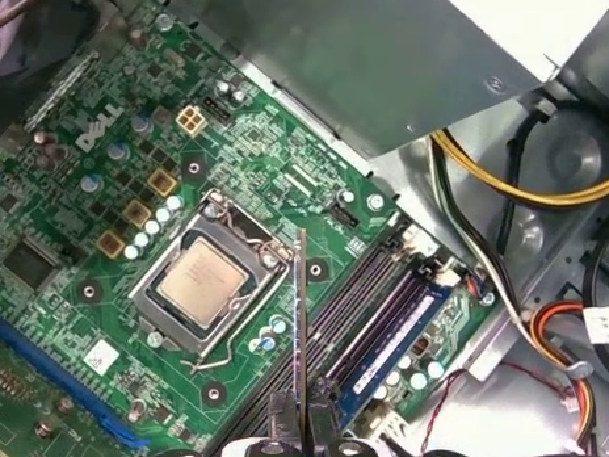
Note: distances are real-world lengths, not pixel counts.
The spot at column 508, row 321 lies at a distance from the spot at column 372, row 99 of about fifteen centimetres.
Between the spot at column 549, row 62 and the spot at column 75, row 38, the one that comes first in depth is the spot at column 549, row 62.
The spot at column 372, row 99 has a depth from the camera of nineteen centimetres.
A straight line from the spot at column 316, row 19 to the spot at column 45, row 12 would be nine centimetres long.
